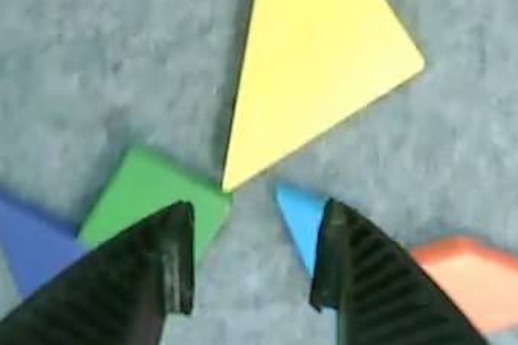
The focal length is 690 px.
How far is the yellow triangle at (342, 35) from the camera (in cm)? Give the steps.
Actual size ≈ 4.6 cm
Edge pixels: (250, 20), (417, 48)
Size in the image = sqrt((417 - 250)^2 + (48 - 20)^2) = 169 px
Depth = focal length * actual size / size in the image = 690 * 4.6 / 169 = 18.8 cm
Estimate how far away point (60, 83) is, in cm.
20.1
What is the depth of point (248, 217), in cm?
21.7
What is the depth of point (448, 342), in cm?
9.1
